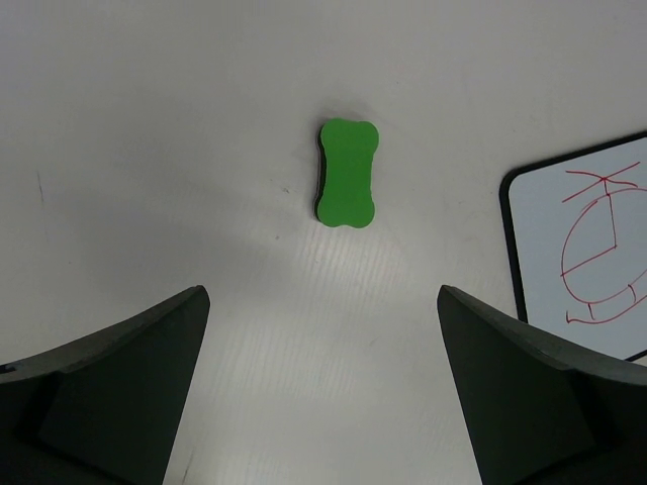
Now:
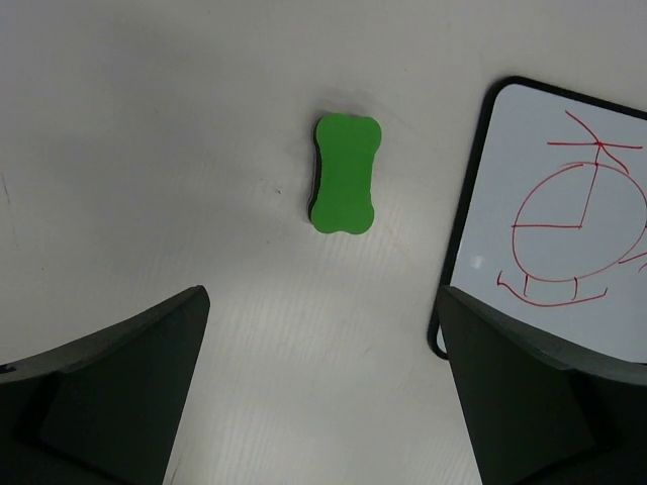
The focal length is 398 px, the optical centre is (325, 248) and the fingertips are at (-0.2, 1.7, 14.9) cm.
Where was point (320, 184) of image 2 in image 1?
[326, 181]
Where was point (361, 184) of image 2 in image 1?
[362, 181]
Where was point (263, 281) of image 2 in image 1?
[272, 276]
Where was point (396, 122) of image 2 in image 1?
[392, 129]
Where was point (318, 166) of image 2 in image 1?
[323, 165]
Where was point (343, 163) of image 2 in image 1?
[346, 162]
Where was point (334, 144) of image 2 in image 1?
[336, 144]
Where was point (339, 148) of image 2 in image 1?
[341, 149]
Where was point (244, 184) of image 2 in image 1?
[255, 184]
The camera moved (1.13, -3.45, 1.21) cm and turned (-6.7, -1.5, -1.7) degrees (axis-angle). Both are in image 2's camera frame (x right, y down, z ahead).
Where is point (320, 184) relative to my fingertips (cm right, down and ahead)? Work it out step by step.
In image 1: (326, 181)
Lens distortion: small
Corrected for the turn = (326, 181) rotated by (6.7, 1.5, 1.7) degrees = (339, 132)
Shift in y = 132 - 184 = -52 px
Pixels from centre = 132 - 248 = -116 px
Depth = (focal length · move down - pixels from centre · move ahead) / shift = (398 · (-3.45) - (-116) · 1.21) / (-52) = (-1373.1 - (-140.36)) / (-52) = -1232.74 / (-52) = 23.7 cm
Right of the camera = (x - centre x) · depth / focal length = (320 - 325) · 23.7 / 398 = -0.3 cm
Down from the camera = (y - centre y) · depth / focal length = (184 - 248) · 23.7 / 398 = -3.8 cm
Offset = (right, down, depth) - fingertips = (-0.3, -3.8, 23.7) - (-0.2, 1.7, 14.9) = (-0.1, -5.5, 8.8) cm
Between the fingers? no
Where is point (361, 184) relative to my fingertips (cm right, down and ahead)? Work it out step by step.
In image 1: (362, 181)
Lens distortion: small
Corrected for the turn = (362, 181) rotated by (6.7, 1.5, 1.7) degrees = (376, 133)
Shift in y = 133 - 184 = -51 px
Pixels from centre = 133 - 248 = -115 px
Depth = (focal length · move down - pixels from centre · move ahead) / shift = (398 · (-3.45) - (-115) · 1.21) / (-51) = (-1373.1 - (-139.15)) / (-51) = -1233.95 / (-51) = 24.2 cm
Right of the camera = (x - centre x) · depth / focal length = (361 - 325) · 24.2 / 398 = 2.2 cm
Down from the camera = (y - centre y) · depth / focal length = (184 - 248) · 24.2 / 398 = -3.9 cm
Offset = (right, down, depth) - fingertips = (2.2, -3.9, 24.2) - (-0.2, 1.7, 14.9) = (2.4, -5.6, 9.3) cm
Between the fingers? no
